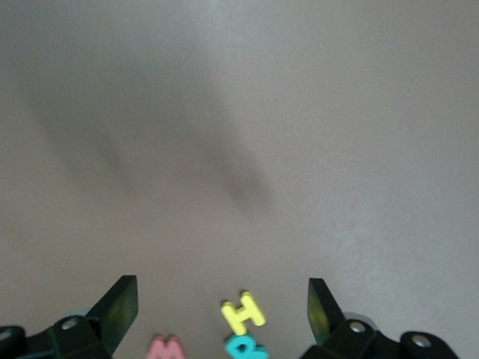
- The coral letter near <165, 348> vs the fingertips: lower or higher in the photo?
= lower
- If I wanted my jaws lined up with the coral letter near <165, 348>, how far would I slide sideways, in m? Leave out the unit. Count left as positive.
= 0.062
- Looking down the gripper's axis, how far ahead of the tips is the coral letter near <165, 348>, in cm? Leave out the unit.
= 10.0
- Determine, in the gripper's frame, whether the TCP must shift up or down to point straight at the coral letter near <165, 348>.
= down
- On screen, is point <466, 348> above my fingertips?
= no
